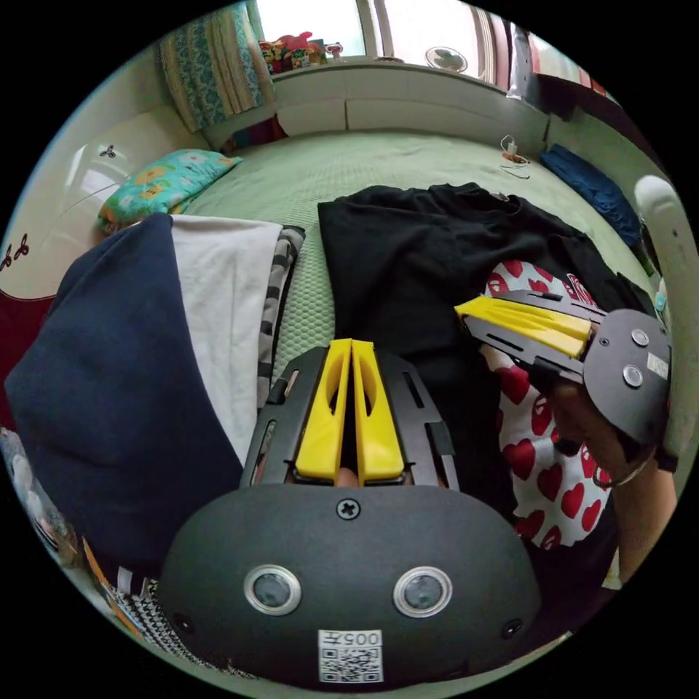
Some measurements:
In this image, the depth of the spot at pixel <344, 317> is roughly 19 centimeters.
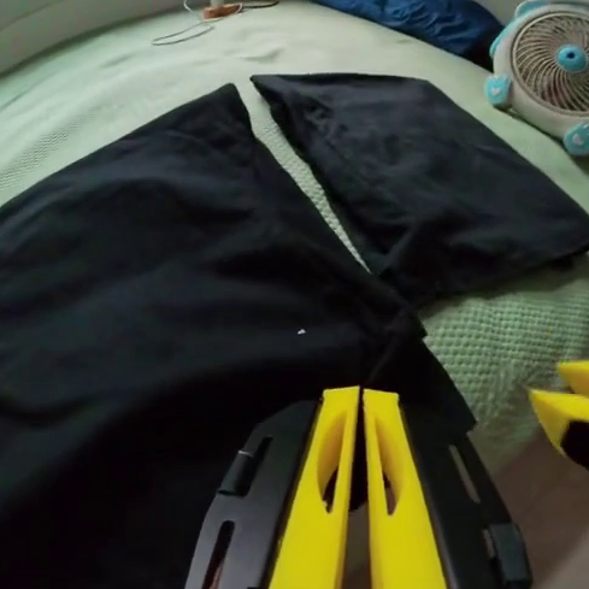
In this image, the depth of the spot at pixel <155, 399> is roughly 18 centimeters.
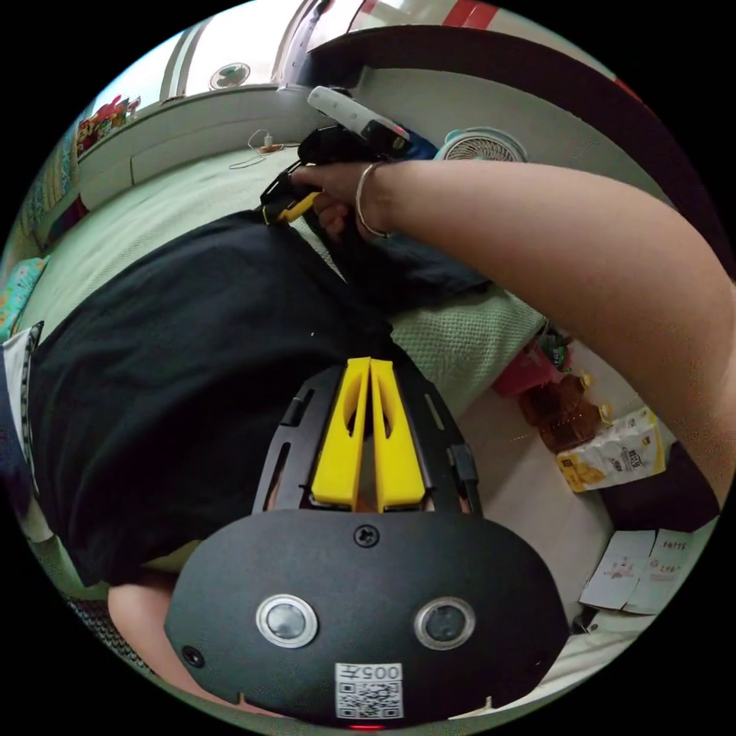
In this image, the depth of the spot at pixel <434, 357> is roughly 26 centimeters.
